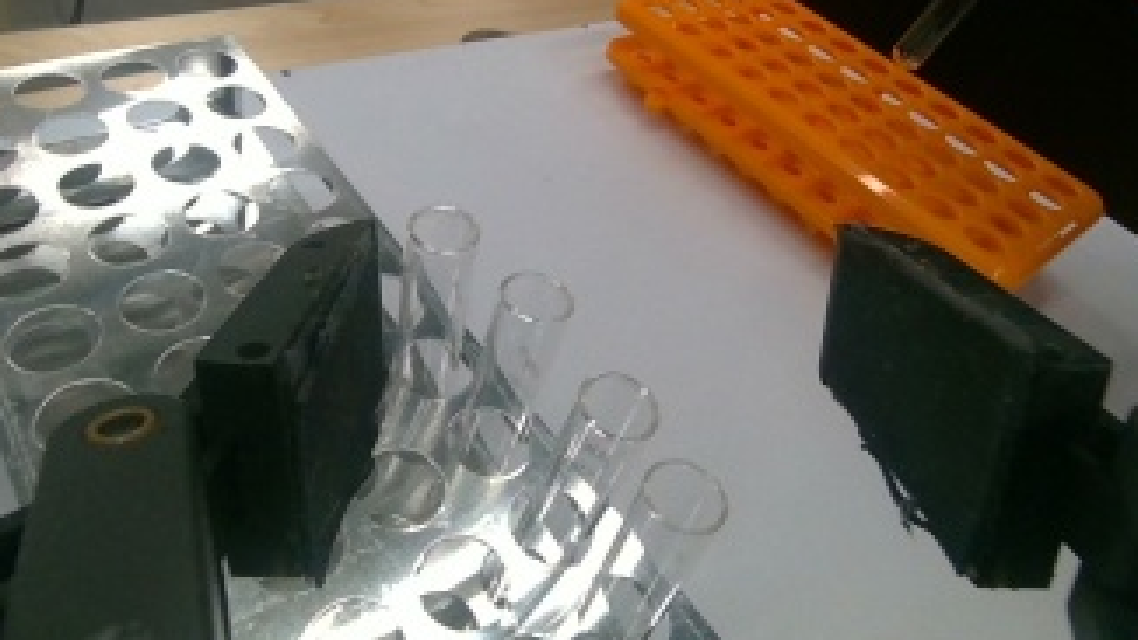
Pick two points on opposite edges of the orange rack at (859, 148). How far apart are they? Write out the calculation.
Real span ≈ 24.1 cm
Edges: (625, 1), (1042, 266)
Span in the image = √((1042 − 625)² + (266 − 1)²) = 494 px
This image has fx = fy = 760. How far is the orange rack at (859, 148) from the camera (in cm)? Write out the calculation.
Depth = focal length × real span / span in the image = 760 × 24.1 / 494 = 37.1 cm
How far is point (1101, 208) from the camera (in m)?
0.360
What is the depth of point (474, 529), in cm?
15.6
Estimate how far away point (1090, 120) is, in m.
0.945
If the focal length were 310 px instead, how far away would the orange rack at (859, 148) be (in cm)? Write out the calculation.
Depth = focal length × real span / span in the image = 310 × 24.1 / 494 = 15.1 cm
